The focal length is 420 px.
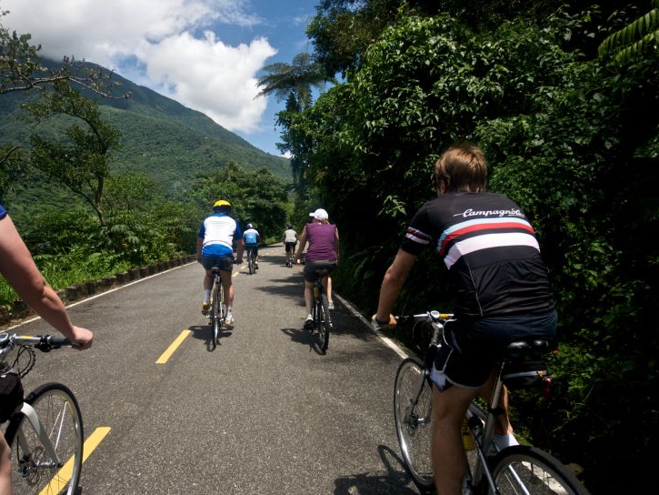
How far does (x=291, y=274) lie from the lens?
17066 millimetres

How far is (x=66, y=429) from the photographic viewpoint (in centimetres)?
246

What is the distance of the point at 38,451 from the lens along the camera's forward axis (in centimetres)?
220

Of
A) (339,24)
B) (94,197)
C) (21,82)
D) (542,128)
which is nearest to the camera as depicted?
(542,128)

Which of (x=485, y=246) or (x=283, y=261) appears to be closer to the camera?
(x=485, y=246)

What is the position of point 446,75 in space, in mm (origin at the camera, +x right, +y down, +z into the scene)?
(1693, -2557, 6758)

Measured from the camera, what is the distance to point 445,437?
222cm

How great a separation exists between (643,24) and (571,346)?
2.88m

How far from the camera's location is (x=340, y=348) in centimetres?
637

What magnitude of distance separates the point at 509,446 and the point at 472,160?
145cm

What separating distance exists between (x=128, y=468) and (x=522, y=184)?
4.95 meters

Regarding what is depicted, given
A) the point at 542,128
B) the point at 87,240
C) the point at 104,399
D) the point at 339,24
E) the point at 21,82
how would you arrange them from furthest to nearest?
the point at 87,240, the point at 339,24, the point at 21,82, the point at 542,128, the point at 104,399

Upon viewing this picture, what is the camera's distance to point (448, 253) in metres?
2.18

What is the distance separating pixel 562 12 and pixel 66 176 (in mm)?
23239

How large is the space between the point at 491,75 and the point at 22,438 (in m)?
7.09

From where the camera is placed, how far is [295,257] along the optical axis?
655cm

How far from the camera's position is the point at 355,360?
19.0 ft

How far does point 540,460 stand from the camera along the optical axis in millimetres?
1861

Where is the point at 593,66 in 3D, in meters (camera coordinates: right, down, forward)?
(3.04, -2.10, 5.55)

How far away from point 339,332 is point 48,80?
11446 millimetres

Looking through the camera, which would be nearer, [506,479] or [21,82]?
[506,479]

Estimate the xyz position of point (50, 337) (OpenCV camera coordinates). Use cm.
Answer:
(-142, 45, 192)

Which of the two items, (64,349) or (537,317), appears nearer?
(537,317)
